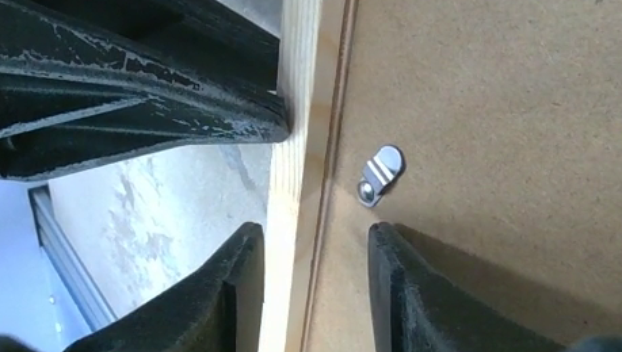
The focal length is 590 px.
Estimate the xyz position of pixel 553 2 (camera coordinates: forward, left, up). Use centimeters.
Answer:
(9.8, -4.1, 2.9)

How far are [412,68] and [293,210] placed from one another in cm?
5.9

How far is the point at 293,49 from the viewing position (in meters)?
0.143

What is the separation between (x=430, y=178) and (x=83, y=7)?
8.7 centimetres

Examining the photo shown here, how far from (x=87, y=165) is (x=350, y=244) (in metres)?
0.075

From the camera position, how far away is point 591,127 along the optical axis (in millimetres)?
99

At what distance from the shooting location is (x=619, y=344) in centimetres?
3.4

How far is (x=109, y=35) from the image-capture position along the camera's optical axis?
12.4 cm

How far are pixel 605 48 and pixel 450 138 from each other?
38mm

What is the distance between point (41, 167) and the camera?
158mm

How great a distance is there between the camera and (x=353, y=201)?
0.517ft

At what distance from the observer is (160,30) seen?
138mm

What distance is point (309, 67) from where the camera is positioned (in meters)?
0.142

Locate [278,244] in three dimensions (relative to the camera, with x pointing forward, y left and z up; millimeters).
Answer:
(181, 10, -21)

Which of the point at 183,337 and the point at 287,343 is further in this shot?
the point at 287,343

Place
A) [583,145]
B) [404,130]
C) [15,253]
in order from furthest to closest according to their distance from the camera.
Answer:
[15,253] > [404,130] > [583,145]

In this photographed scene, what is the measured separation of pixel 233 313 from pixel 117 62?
0.062 metres

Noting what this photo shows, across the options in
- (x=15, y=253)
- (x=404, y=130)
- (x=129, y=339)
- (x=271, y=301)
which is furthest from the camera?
(x=15, y=253)

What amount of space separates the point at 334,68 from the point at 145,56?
0.044 metres

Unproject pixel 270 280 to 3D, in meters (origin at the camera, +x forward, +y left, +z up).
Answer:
(0.193, 0.013, -0.034)

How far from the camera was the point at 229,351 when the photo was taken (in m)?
0.089

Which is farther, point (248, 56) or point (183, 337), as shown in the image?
point (248, 56)

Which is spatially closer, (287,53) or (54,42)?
(54,42)
